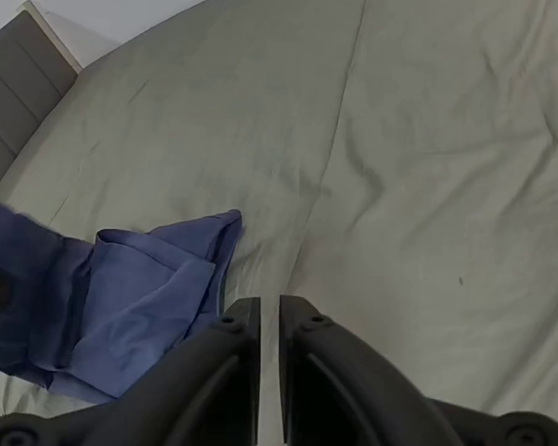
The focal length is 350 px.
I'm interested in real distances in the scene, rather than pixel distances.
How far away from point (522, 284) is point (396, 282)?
0.094m

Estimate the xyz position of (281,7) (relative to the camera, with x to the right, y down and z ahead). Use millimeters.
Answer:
(8, -452, 639)

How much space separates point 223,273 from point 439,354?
0.193 metres

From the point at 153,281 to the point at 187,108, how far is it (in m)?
0.326

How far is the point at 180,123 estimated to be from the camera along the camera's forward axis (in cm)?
51.0

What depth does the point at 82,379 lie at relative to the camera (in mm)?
299

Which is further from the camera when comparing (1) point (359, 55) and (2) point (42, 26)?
(2) point (42, 26)

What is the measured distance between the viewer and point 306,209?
1.062ft

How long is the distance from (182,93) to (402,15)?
0.397 metres

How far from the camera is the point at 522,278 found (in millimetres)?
211

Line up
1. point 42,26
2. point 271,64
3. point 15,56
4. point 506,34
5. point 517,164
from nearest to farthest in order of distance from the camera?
point 517,164, point 506,34, point 271,64, point 15,56, point 42,26

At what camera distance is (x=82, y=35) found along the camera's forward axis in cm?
107.8

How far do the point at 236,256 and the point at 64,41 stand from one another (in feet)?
4.436

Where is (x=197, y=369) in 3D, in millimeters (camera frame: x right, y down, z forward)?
(-18, 34, 75)

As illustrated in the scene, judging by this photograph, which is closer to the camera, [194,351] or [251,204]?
[194,351]

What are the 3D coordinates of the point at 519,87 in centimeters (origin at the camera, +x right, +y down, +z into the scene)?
(25.4, -12.8, 28.8)

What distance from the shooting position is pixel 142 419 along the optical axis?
5.7cm

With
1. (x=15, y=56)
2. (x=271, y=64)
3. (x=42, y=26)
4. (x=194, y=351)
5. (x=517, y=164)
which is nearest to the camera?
(x=194, y=351)

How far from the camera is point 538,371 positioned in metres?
0.174

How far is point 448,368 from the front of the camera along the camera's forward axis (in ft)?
0.671

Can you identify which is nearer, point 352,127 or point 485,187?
point 485,187

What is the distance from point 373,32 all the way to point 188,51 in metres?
0.444

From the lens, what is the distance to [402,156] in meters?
0.310
